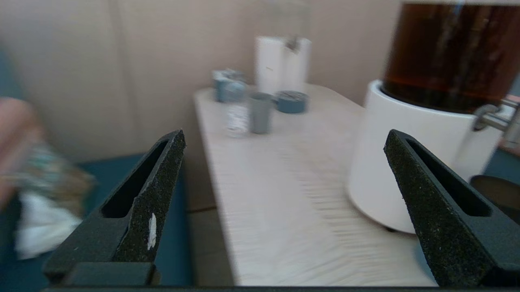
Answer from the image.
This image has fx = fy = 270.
the cup at <261, 104>_width: 61 mm
real length of the cup at <261, 104>: 126 mm
